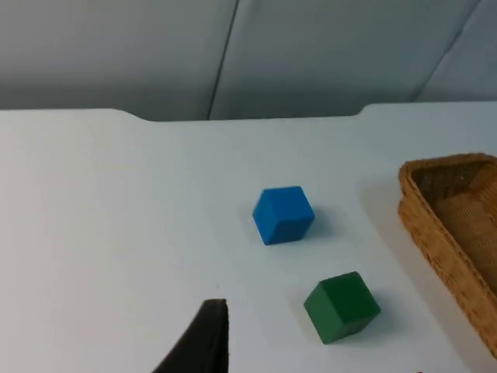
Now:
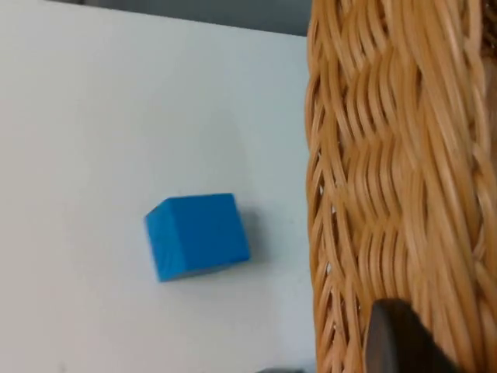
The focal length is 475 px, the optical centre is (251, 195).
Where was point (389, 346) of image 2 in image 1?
on the gripper
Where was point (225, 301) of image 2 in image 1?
[309, 256]
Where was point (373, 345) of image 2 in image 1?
on the gripper
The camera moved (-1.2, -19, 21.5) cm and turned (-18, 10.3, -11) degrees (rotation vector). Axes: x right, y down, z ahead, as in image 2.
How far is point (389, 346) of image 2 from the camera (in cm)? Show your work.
In image 1: it moves with the camera, so can't triangulate
Depth by eye ~ 9.5 cm
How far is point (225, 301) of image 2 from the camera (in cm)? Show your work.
In image 1: (309, 256)
Lens distortion: small
With the camera's turn undone = (309, 256) rotated by (18, -10.3, 11) degrees = (225, 108)
Parallax in y = 108 - 301 = -193 px
Pixels from centre = 108 - 195 = -87 px
Depth = (focal length * move down - pixels from centre * move ahead) / parallax = (475 * (-19) - (-87) * 21.5) / (-193) = (-9025 - (-1870.5)) / (-193) = -7154.5 / (-193) = 37.1 cm
